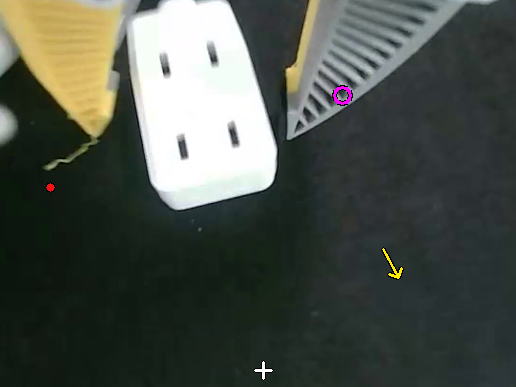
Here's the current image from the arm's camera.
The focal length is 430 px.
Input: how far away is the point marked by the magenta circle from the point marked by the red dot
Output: 7.7 cm.
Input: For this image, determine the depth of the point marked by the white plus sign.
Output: 9.8 cm.
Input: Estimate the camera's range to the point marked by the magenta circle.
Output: 10.5 cm.
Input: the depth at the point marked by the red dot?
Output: 11.2 cm.
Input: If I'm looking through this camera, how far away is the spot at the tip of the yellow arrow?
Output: 10.6 cm.
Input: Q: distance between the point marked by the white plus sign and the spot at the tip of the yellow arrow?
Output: 3.9 cm.
